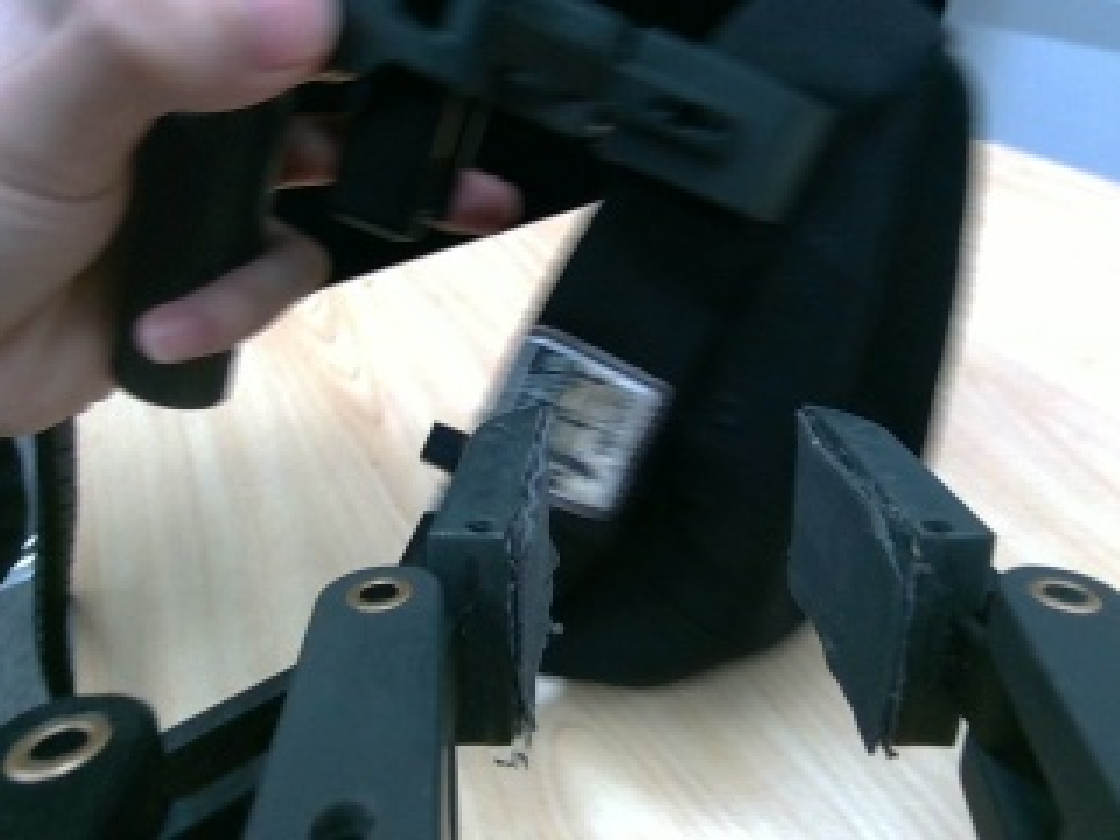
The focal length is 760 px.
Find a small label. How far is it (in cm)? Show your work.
Position in the image: (607, 397)
Endpoints: (505, 391), (639, 459)
Size in the image = sqrt((639 - 505)^2 + (459 - 391)^2) = 150 px
Actual size: about 3.1 cm
Distance = focal length * actual size / size in the image = 760 * 3.1 / 150 = 15.7 cm
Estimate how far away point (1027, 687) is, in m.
0.06
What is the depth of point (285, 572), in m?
0.28
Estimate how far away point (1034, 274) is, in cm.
39.6
